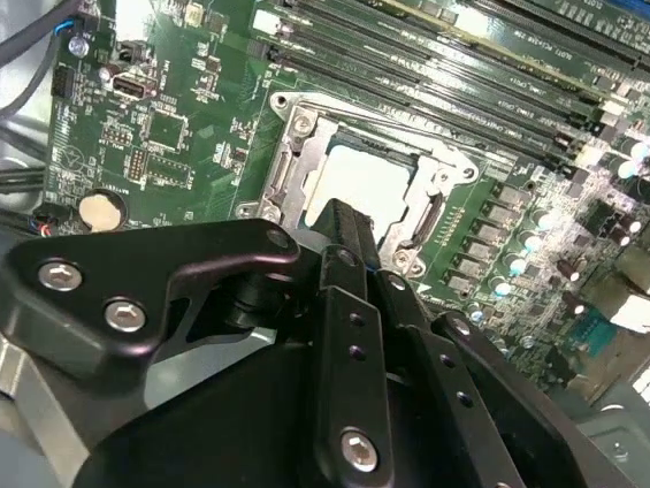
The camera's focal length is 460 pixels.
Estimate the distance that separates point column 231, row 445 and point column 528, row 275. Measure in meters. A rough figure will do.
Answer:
I get 0.22 meters.
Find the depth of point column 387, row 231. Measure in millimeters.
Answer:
Estimated at 227 millimeters.
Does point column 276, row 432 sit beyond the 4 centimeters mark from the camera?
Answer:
yep
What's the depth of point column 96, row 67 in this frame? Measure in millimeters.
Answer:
Point column 96, row 67 sits about 195 millimeters away.
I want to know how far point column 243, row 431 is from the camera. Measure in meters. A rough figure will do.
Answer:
0.07 meters.
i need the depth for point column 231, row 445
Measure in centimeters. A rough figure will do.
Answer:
It's 6 centimeters away.
